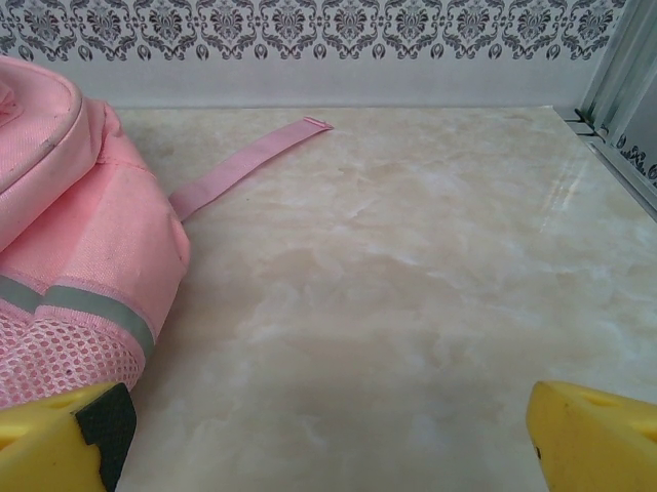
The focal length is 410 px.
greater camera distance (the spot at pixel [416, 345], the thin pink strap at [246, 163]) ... the thin pink strap at [246, 163]
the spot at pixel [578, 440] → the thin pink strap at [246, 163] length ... 30 centimeters
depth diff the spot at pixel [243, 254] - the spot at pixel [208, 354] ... 5 centimeters
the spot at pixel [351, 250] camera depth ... 26 centimeters
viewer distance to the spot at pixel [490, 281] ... 24 centimeters
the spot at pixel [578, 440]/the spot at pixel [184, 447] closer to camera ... the spot at pixel [578, 440]
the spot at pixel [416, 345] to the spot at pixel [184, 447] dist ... 12 centimeters
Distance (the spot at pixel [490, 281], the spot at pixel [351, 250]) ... 9 centimeters
